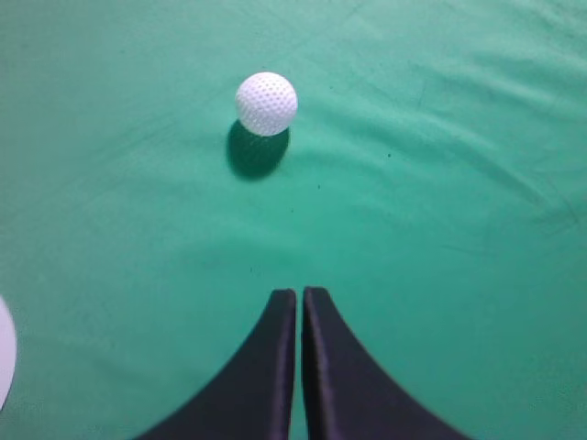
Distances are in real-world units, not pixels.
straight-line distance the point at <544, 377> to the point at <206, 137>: 0.257 meters
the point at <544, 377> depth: 0.269 meters
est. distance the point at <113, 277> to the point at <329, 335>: 0.221 meters
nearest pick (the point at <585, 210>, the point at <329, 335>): the point at <329, 335>
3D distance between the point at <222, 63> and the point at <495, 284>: 0.235 meters
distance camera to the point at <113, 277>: 0.278 meters
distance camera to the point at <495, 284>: 0.284 meters
